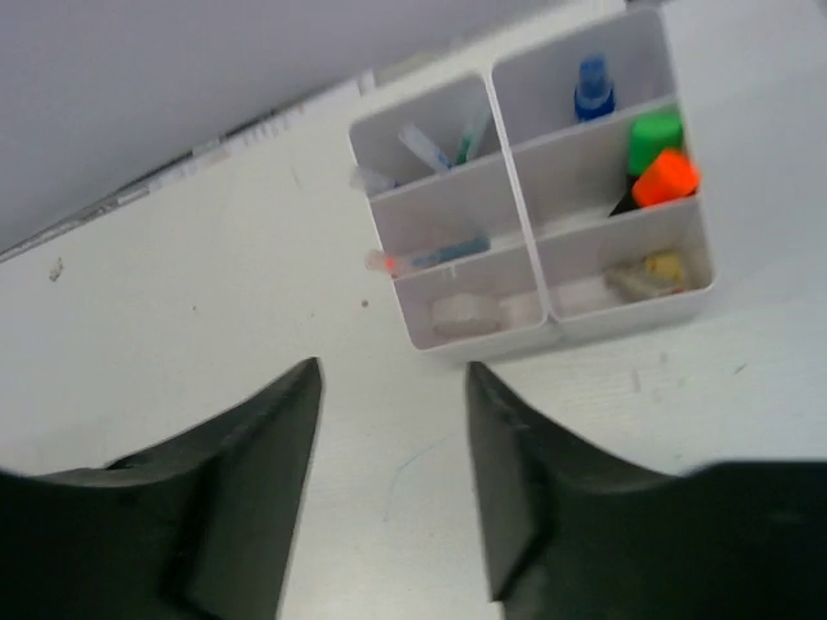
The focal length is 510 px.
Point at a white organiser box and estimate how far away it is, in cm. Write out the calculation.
Position in the image: (540, 187)
Opposite edges: (501, 60), (571, 342)
Size in the image = √((571 - 501)² + (342 - 60)²) = 291 px
Real size ≈ 18.8 cm
Depth = focal length · real size / size in the image = 510 · 18.8 / 291 = 32.9 cm
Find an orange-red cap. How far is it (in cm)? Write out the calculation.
Position in the image: (669, 180)
Opposite edges: (641, 207), (688, 161)
Size in the image = √((688 - 641)² + (207 - 161)²) = 66 px
Real size ≈ 3.5 cm
Depth = focal length · real size / size in the image = 510 · 3.5 / 66 = 27.0 cm
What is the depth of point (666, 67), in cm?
27.0
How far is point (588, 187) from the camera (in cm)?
34.9
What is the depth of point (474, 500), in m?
0.376
